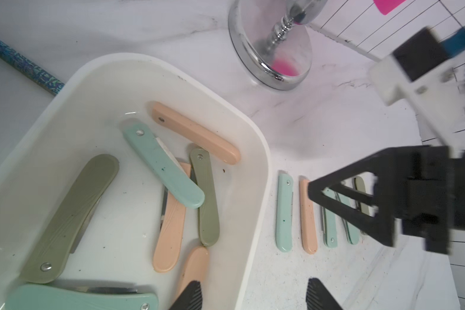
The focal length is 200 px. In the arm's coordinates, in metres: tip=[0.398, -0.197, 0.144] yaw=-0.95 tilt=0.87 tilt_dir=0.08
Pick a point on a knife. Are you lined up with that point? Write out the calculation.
Knife: pixel (44, 265)
Spot straight below the gripper: (182, 257)
Error right in the picture ≈ -0.098 m
Error up in the picture ≈ 0.002 m
Picture right, in the arm's axes = (cos(yaw), sin(yaw)) = (cos(-0.95), sin(-0.95)) = (0.582, -0.813)
Picture up, in the arm's axes = (-sin(yaw), cos(yaw)) = (0.813, 0.582)
Move = error right × picture right + error up × picture up = -0.098 × (0.582, -0.813) + 0.002 × (0.813, 0.582) = (-0.055, 0.081) m
Goal = tip + move = (0.398, -0.197) + (-0.055, 0.081) = (0.343, -0.116) m
Distance to move = √((-0.055)² + 0.081²) = 0.098 m
Lined up (within 0.02 m)? 0.098 ≥ 0.02, so no
